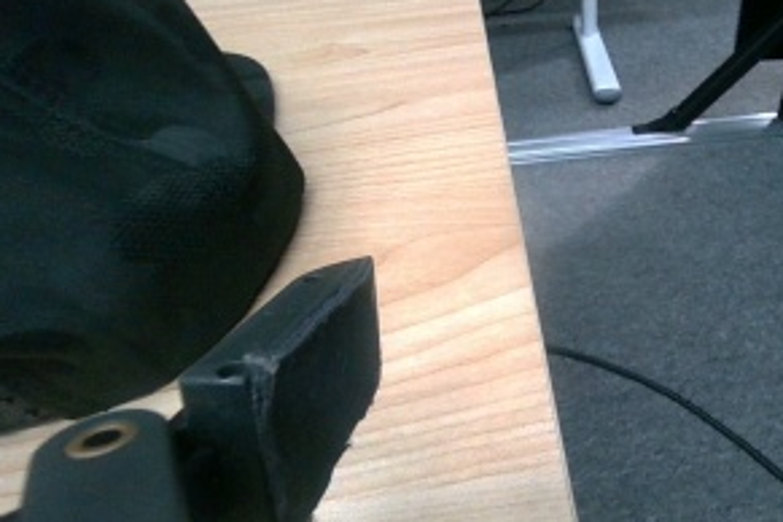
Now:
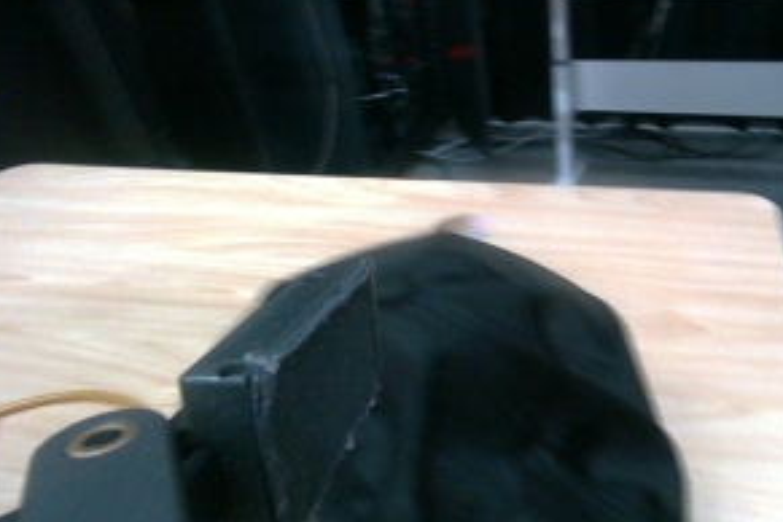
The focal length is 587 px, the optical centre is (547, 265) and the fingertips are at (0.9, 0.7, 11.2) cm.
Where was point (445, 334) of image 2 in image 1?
out of view
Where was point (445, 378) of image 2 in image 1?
out of view
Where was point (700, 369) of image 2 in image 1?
[357, 82]
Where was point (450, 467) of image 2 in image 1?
out of view
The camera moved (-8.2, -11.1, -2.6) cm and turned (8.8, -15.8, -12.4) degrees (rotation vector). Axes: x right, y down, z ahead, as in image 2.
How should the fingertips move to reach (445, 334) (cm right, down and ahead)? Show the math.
In image 1: out of view, so can't triangulate
Estimated depth ≈ 18.9 cm
Right of the camera = (x - centre x) × depth / focal length = (445 - 547) × 18.9 / 587 = -3.3 cm
Down from the camera = (y - centre y) × depth / focal length = (334 - 265) × 18.9 / 587 = 2.2 cm
Offset = (right, down, depth) - fingertips = (-3.3, 2.2, 18.9) - (0.9, 0.7, 11.2) = (-4.2, 1.5, 7.7) cm
Between the fingers? no
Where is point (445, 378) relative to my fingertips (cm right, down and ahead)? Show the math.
In image 1: out of view, so can't triangulate
Estimated depth ≈ 18.4 cm
Right of the camera = (x - centre x) × depth / focal length = (445 - 547) × 18.4 / 587 = -3.2 cm
Down from the camera = (y - centre y) × depth / focal length = (378 - 265) × 18.4 / 587 = 3.5 cm
Offset = (right, down, depth) - fingertips = (-3.2, 3.5, 18.4) - (0.9, 0.7, 11.2) = (-4.1, 2.8, 7.2) cm
Between the fingers? no
